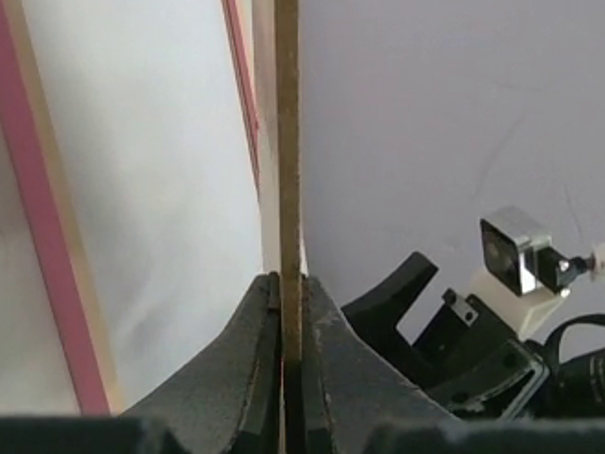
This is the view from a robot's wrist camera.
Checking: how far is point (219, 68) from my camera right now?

25.2 inches or so.

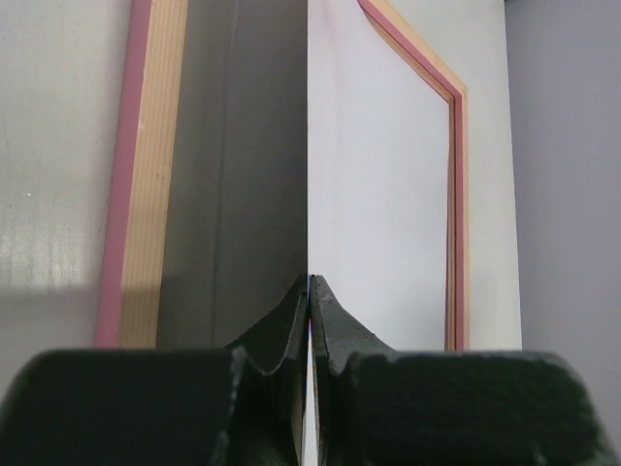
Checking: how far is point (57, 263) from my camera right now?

5.3 inches or so.

